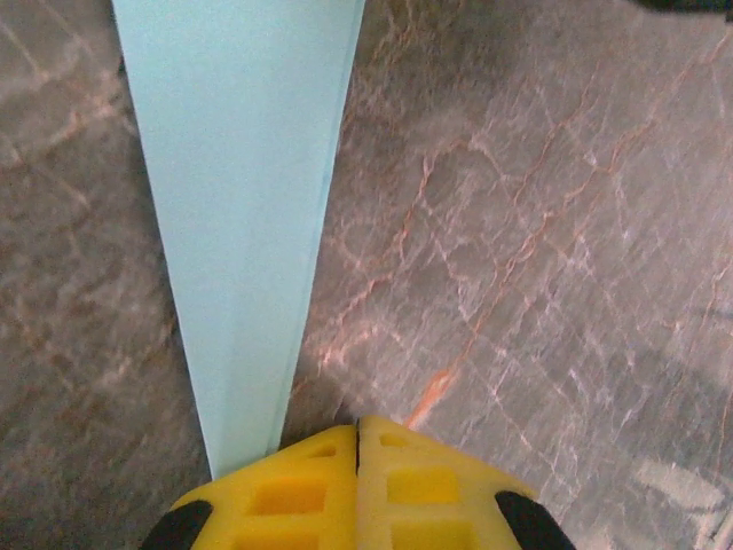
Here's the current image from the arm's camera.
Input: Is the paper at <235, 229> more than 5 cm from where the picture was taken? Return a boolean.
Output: true
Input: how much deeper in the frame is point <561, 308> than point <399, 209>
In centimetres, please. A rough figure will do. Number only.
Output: 4
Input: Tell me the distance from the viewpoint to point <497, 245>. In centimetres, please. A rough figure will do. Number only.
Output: 11
